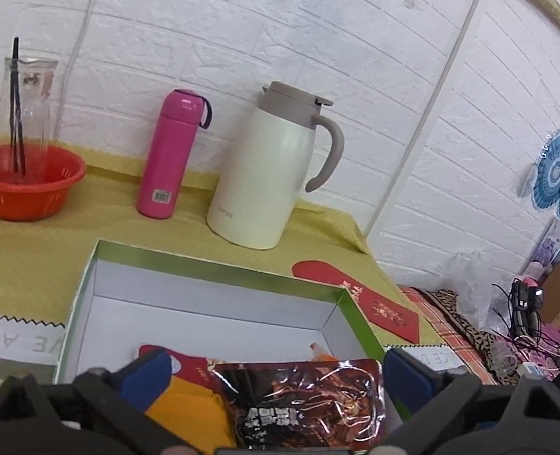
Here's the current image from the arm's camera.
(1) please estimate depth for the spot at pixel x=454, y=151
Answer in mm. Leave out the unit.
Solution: 767
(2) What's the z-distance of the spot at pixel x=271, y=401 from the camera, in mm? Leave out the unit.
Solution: 243
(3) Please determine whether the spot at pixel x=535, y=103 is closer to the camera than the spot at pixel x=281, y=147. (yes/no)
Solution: no
